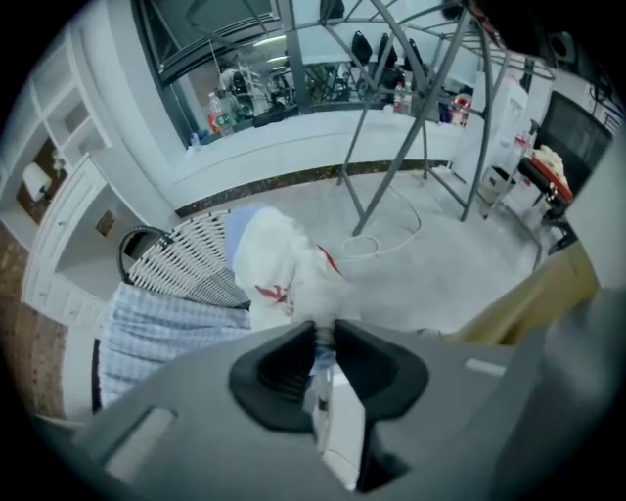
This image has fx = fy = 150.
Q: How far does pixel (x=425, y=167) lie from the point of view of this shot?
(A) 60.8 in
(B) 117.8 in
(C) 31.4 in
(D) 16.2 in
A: (C) 31.4 in
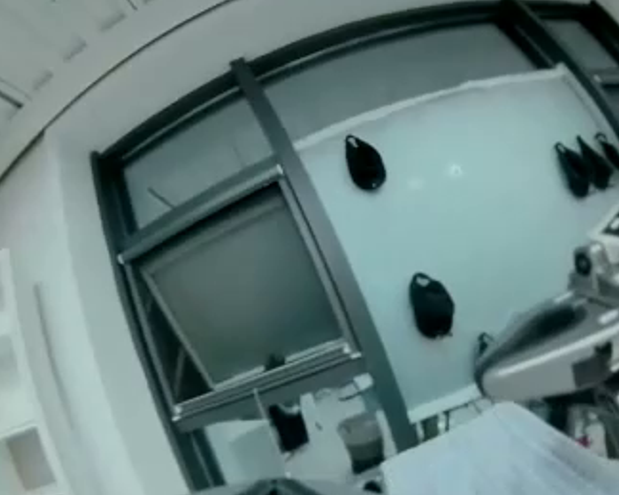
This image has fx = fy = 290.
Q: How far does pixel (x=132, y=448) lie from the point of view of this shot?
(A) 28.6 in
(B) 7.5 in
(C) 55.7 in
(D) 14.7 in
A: (A) 28.6 in
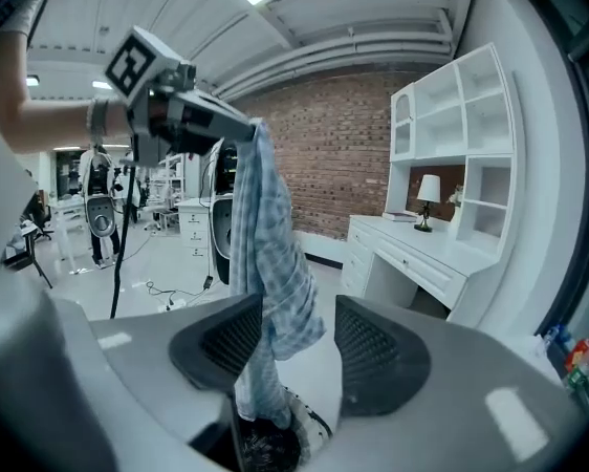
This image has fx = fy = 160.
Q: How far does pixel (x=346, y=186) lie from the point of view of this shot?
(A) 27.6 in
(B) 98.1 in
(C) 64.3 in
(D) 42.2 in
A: (C) 64.3 in
